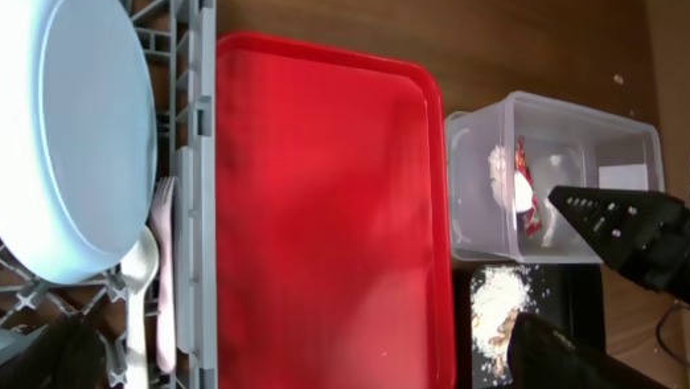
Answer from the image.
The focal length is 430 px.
(1) Along the approach vector, what's the offset from the TCP to the white spoon at (140,261)? Don't use digits.
Solution: Twenty centimetres.
(2) What left-right shift would put the TCP in line with the white spoon at (140,261)? Don't use digits.
Solution: Left: thirteen centimetres.
